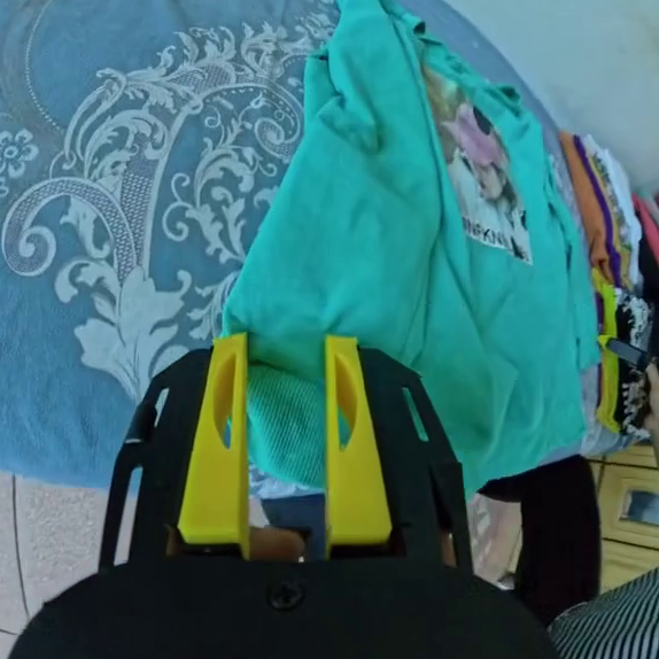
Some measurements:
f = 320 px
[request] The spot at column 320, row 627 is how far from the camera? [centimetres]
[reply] 3.9cm or so.
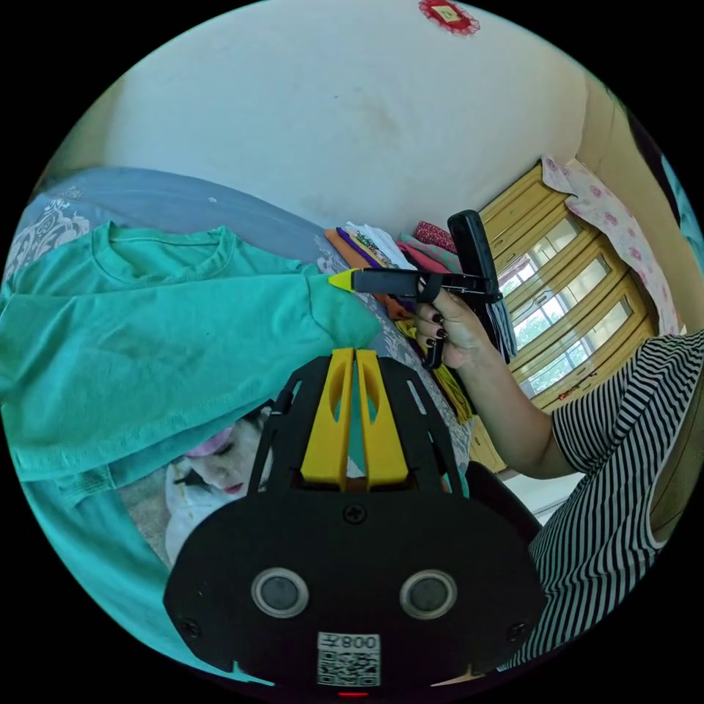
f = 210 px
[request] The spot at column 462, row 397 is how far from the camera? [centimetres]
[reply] 65.8cm or so.
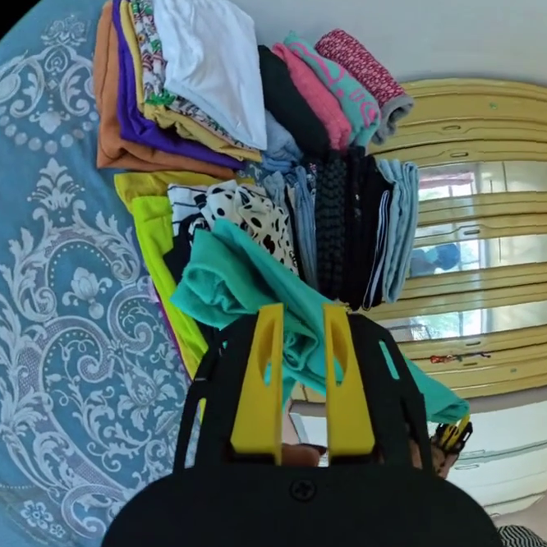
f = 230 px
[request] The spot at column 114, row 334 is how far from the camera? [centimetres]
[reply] 29.1cm or so.
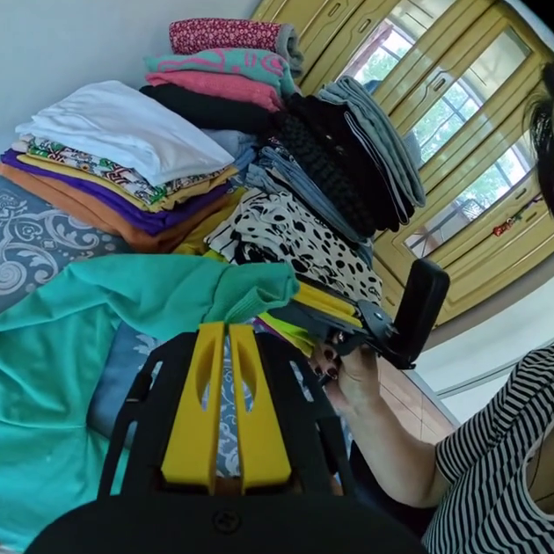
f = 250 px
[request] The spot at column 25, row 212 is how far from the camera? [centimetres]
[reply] 34.2cm or so.
